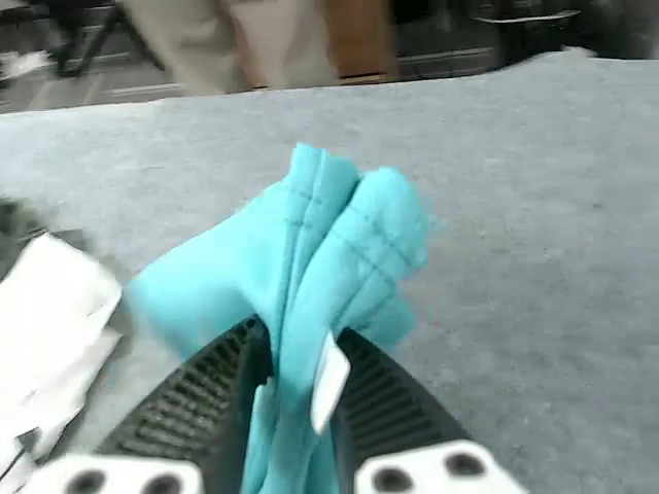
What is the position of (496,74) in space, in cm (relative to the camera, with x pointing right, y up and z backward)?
(14.7, 14.2, -39.9)

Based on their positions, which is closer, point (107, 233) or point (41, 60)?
point (107, 233)

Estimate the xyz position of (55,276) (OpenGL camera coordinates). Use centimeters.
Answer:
(-23.4, -3.1, -41.0)

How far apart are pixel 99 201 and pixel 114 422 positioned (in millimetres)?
226

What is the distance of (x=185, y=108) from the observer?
503 millimetres

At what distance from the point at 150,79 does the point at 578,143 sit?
5.493ft

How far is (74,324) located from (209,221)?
0.135 metres

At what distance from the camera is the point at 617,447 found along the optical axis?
0.855 feet

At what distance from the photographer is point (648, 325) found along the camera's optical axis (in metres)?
0.283

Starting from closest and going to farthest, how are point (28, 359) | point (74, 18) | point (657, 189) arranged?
point (657, 189)
point (28, 359)
point (74, 18)

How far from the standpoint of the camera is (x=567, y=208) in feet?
1.080

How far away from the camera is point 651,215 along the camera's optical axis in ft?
1.020

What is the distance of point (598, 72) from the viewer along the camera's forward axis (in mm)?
370

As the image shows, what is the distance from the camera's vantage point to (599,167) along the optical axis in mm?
335

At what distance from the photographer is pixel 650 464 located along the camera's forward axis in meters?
0.252

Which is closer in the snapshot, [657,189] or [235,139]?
[657,189]

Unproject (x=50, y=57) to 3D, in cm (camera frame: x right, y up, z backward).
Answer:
(-110.0, 74.3, -189.1)

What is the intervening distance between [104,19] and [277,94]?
1801mm

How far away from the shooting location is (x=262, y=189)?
420 mm

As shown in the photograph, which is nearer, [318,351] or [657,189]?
[318,351]

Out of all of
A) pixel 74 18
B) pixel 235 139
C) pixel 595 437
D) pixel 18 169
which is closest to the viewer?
pixel 595 437

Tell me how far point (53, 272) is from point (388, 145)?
0.314 meters

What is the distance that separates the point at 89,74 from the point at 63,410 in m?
1.830
